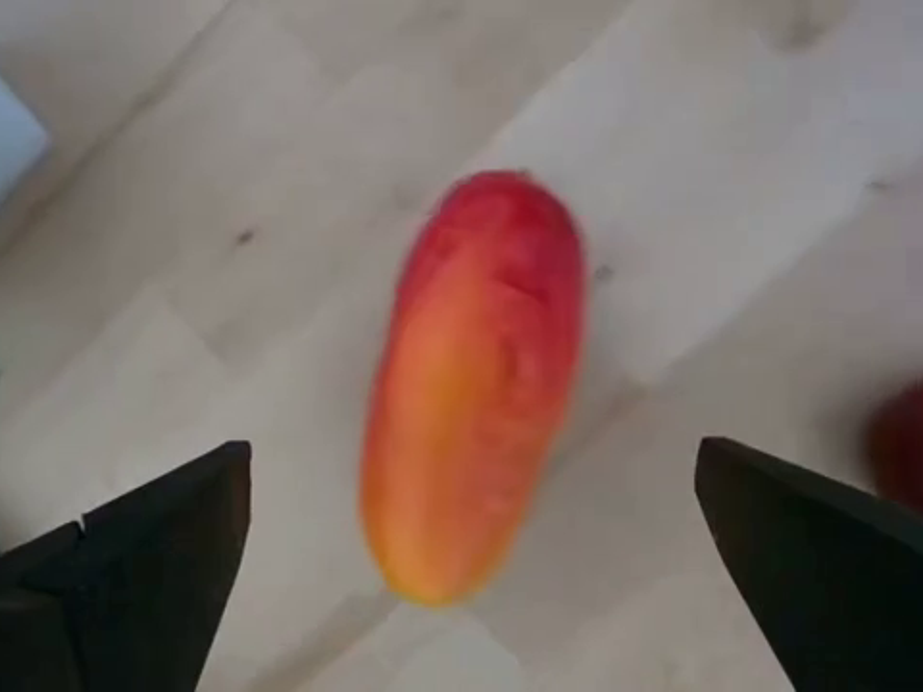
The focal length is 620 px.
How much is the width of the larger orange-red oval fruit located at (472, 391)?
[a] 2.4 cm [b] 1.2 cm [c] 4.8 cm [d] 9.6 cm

c

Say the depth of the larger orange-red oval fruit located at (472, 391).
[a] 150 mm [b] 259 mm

a

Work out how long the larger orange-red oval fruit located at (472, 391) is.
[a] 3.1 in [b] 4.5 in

b

